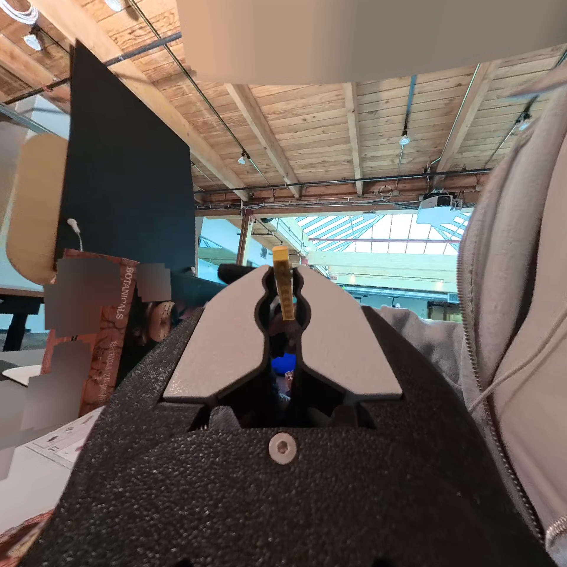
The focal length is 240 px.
### In this picture, how far from the camera is the point at (33, 257)?
1. 0.21 metres
2. 0.32 metres
2.

### Tell me the distance from the viewpoint to the point at (381, 152).
1. 3.69 metres
2. 1.86 metres
1.

### How long would a straight line from the point at (126, 159) to the point at (325, 128) be?
1. 1.19 metres
2. 3.63 metres
3. 2.07 metres
2.

### How do the point at (311, 345) and the point at (325, 128) compare, which is closer to the camera?
1. the point at (325, 128)
2. the point at (311, 345)
2.

